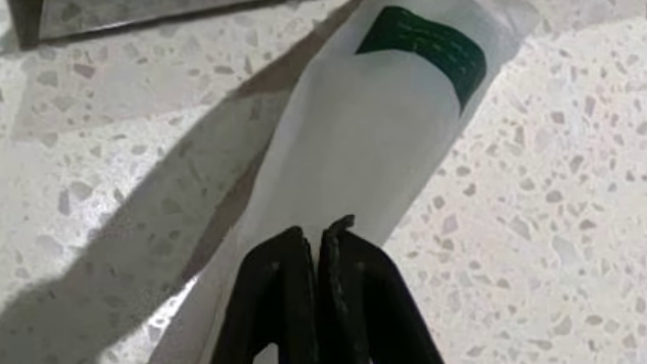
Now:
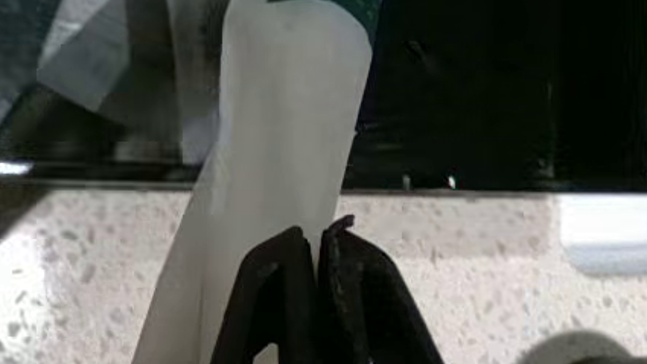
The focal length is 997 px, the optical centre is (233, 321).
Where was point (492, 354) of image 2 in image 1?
out of view
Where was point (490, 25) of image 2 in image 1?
out of view
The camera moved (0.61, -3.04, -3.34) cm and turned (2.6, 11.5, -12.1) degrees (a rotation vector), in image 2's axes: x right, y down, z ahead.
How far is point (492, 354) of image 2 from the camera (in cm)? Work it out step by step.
Same point in image 1: out of view, so can't triangulate
Estimated depth ≈ 33.5 cm
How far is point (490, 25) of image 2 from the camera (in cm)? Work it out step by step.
Same point in image 1: out of view, so can't triangulate
Estimated depth ≈ 31.4 cm
